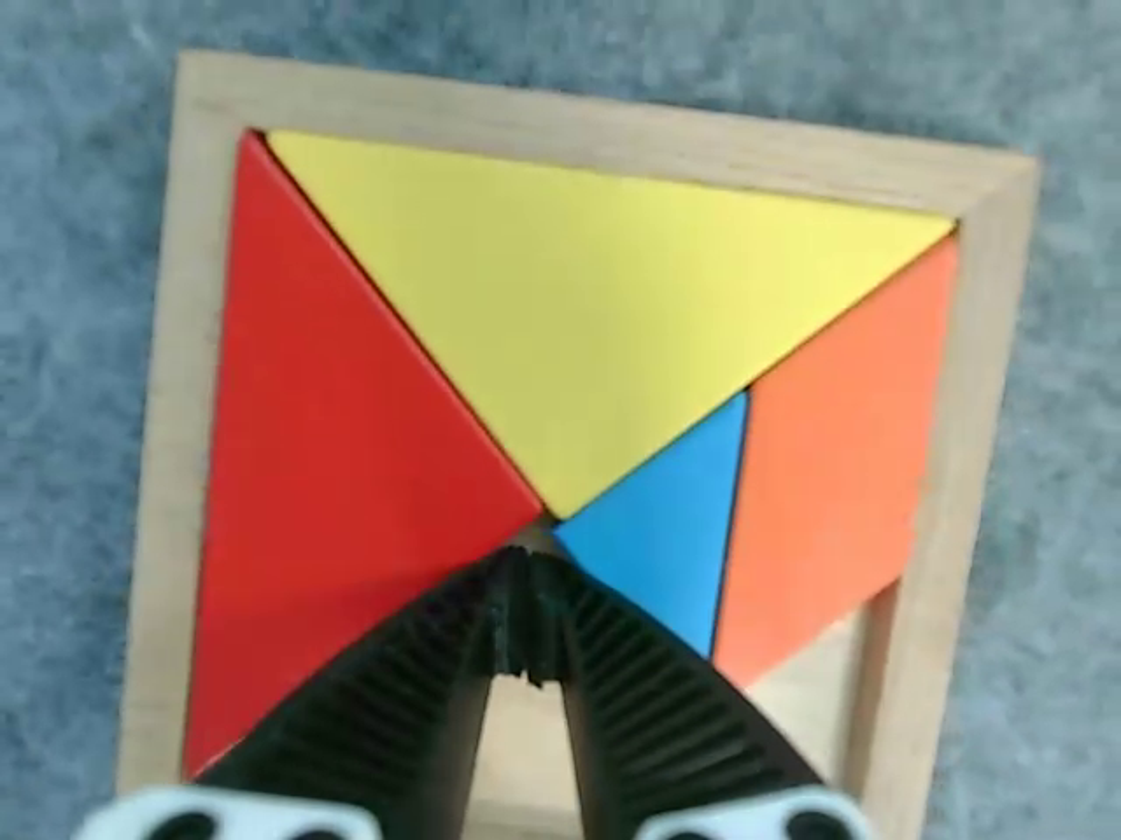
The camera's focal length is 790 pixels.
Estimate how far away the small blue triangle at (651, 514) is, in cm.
11.2
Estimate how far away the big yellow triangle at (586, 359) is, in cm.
11.0
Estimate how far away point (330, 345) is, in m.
0.11
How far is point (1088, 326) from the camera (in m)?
0.12
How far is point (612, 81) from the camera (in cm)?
11.7
